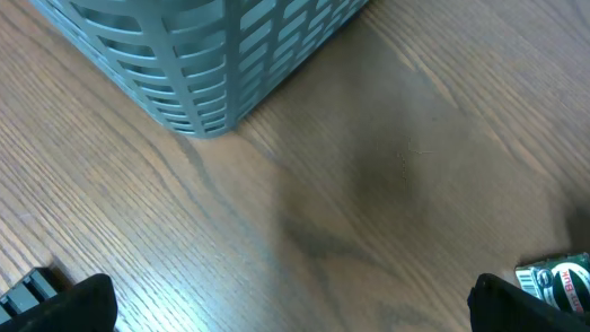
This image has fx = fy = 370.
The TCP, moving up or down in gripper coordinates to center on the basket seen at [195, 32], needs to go 5.5cm up.
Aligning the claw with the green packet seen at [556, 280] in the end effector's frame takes 23.9cm right and 16.2cm down.
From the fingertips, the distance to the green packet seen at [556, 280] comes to 34.0cm.
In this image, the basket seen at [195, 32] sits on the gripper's left.
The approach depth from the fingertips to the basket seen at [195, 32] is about 9.7cm.
